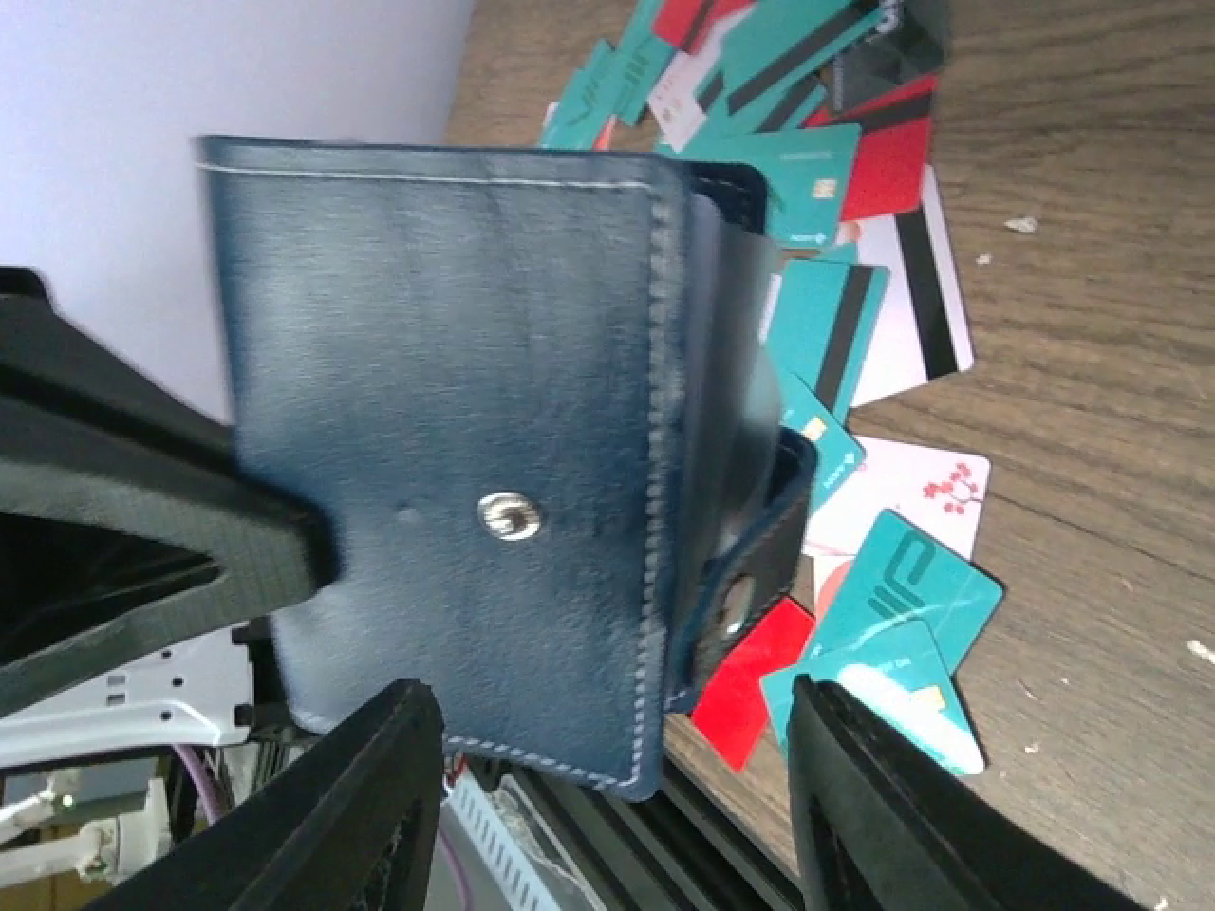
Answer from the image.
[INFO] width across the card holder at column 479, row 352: 9.4 cm
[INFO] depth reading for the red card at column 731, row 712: 34.1 cm
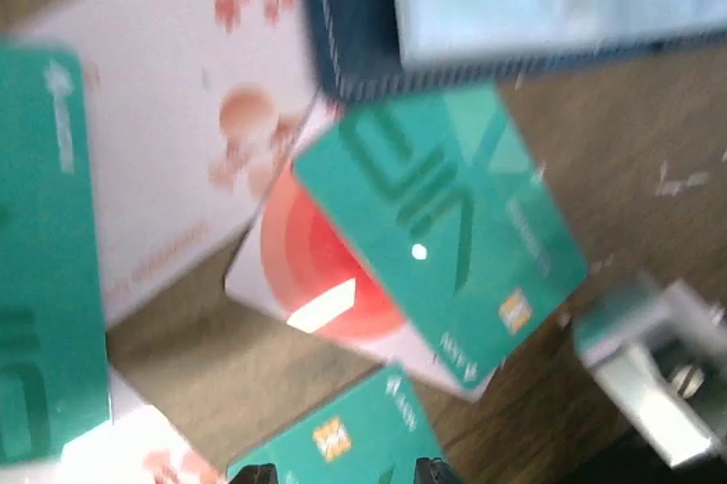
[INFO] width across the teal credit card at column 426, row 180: 5.3 cm
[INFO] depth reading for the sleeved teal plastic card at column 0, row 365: 11.1 cm
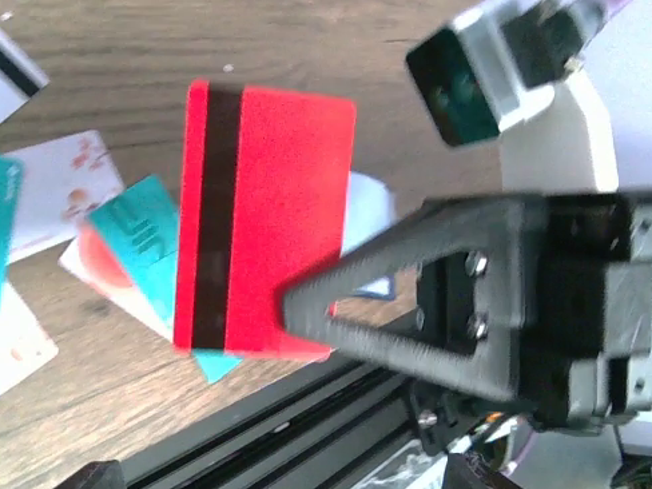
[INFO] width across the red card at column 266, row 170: 5.2 cm
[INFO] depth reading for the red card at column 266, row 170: 16.7 cm
